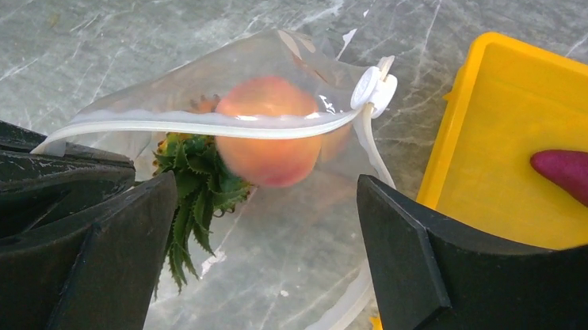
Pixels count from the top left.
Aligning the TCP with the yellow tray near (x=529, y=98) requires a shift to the right.
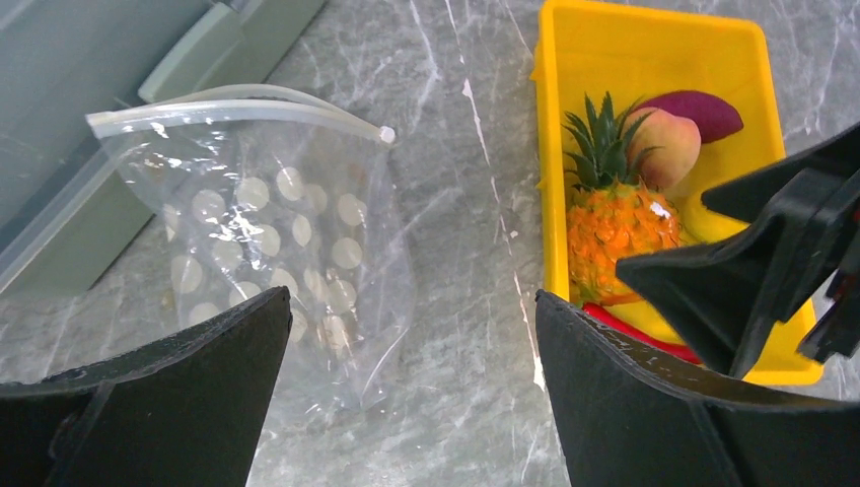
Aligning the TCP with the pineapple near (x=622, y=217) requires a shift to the right.
